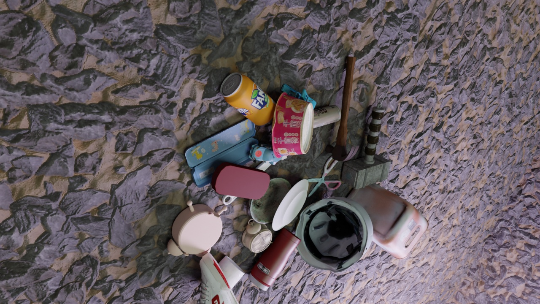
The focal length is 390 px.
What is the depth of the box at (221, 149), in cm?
102.7
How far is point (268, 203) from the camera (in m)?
1.157
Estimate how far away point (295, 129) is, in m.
0.995
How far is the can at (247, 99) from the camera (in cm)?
96.8
